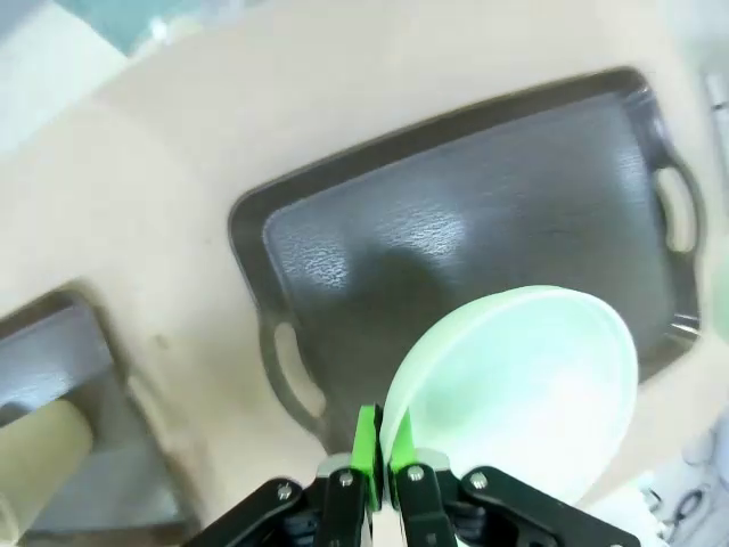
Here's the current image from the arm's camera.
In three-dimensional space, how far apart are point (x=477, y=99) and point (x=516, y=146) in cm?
5 centimetres or so.

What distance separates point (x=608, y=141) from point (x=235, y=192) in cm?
approx 34 centimetres

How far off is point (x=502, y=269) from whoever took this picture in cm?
About 33 centimetres.

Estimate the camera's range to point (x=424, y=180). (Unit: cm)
Somewhere near 32 centimetres.

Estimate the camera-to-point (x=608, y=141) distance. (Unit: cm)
The camera is 33 centimetres from point (x=608, y=141).

